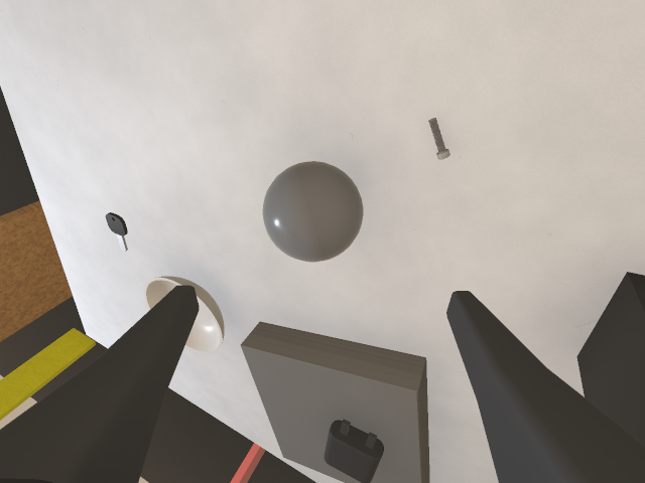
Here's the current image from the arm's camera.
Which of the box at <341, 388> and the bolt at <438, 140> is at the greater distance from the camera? box
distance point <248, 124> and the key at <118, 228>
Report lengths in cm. 20.5
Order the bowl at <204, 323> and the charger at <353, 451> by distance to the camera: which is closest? charger
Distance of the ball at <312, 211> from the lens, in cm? 17.0
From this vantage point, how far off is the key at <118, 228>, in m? 0.341
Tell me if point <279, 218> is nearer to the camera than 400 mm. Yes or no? yes
